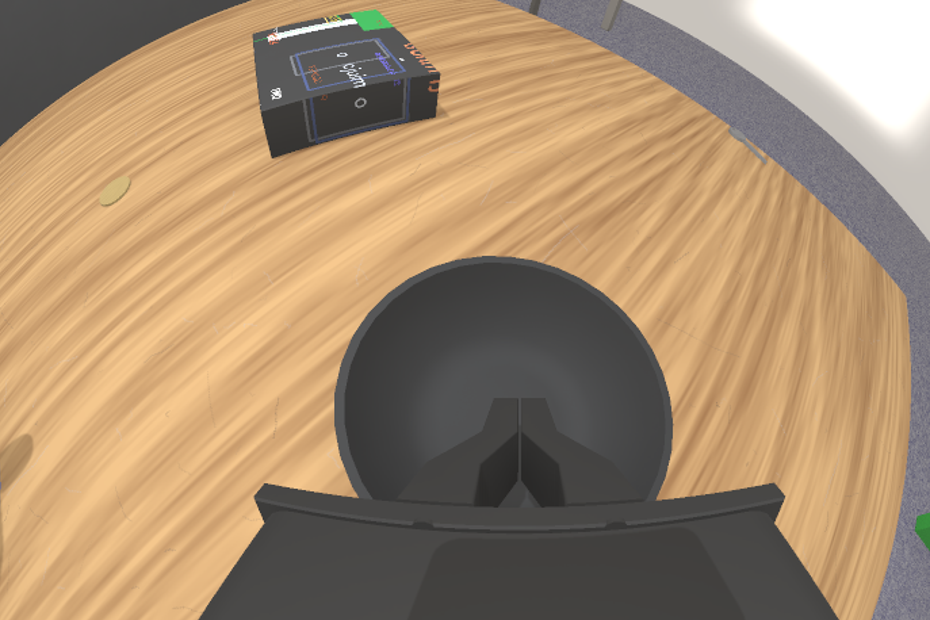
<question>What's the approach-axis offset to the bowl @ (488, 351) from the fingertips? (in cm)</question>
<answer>Around 3.3 cm forward.</answer>
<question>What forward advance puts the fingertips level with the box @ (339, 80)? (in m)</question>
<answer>Roughly 0.096 m ahead of the tips.</answer>
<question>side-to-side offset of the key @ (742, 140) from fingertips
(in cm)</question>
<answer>Around 21.1 cm to the right.</answer>
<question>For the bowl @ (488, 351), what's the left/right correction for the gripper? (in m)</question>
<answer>My estimate is 0.012 m to the left.</answer>
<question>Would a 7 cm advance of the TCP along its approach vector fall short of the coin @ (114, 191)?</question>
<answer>No.</answer>
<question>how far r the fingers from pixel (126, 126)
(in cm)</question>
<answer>Looks like 35.0 cm.</answer>
